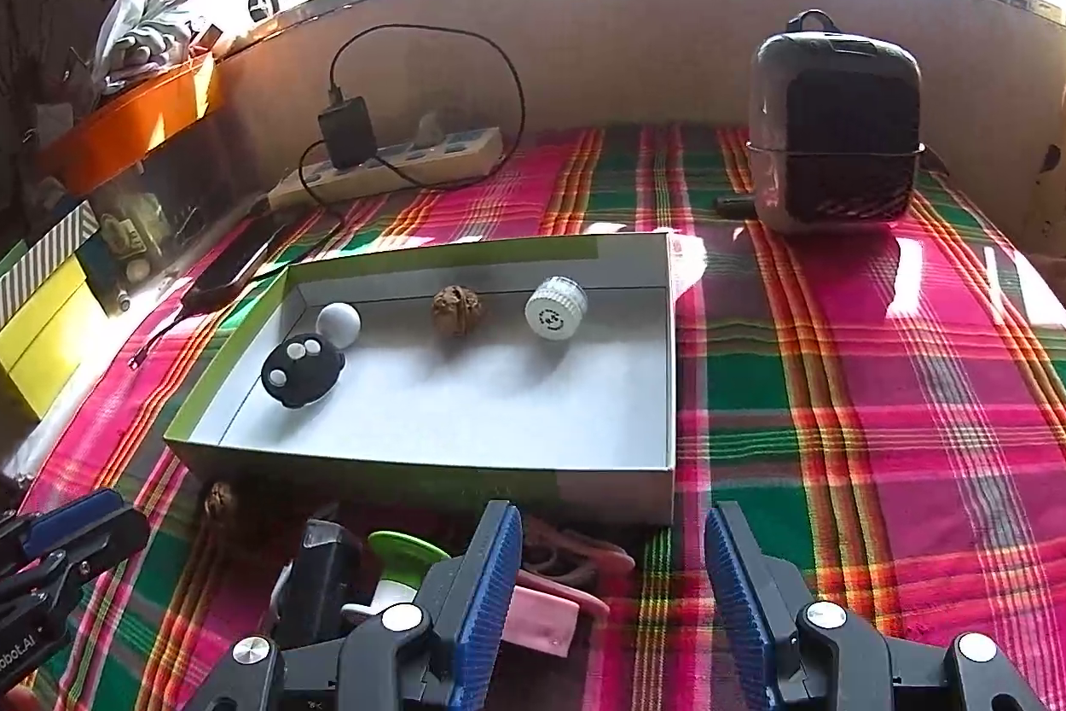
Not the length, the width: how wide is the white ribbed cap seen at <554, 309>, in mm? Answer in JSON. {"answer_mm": 27}
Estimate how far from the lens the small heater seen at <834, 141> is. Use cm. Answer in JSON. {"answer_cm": 26.4}
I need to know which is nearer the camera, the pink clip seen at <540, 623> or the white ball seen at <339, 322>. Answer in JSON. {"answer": "pink clip"}
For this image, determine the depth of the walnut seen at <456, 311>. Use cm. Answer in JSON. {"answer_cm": 25.2}
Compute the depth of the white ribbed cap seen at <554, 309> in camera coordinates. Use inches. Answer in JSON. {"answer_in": 9.6}
